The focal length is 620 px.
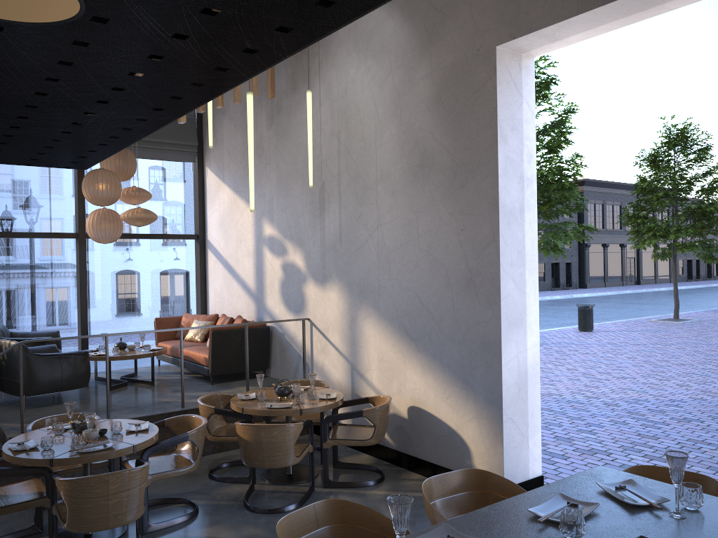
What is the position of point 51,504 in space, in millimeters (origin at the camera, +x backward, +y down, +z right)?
(-4278, 1618, -2115)

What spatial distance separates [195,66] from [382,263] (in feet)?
18.4

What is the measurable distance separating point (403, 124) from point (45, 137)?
5.11 meters

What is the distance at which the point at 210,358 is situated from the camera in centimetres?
785

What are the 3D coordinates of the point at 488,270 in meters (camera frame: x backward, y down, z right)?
(-5.26, 0.01, 1.09)

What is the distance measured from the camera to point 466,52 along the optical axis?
5405mm

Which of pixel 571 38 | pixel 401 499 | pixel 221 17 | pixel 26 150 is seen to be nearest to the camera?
pixel 221 17

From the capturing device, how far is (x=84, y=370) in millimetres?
7048

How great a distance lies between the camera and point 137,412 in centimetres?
646

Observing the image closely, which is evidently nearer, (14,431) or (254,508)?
(254,508)

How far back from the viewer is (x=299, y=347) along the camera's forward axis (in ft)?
25.6

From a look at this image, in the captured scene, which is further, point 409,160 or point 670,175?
point 670,175

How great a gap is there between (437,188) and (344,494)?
2.88 meters

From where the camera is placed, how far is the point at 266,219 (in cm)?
841

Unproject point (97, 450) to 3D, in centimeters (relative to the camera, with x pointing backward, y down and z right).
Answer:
(-437, 127, -184)

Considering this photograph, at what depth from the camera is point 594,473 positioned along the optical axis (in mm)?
2727

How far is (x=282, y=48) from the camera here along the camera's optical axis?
0.76 m

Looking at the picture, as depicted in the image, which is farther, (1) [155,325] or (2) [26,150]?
(1) [155,325]

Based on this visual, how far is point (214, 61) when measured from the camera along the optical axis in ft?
2.63

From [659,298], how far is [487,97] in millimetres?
33489

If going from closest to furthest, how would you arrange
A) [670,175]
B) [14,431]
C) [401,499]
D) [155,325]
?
1. [401,499]
2. [14,431]
3. [155,325]
4. [670,175]

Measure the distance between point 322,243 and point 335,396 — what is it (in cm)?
202

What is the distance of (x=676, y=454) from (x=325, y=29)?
221cm
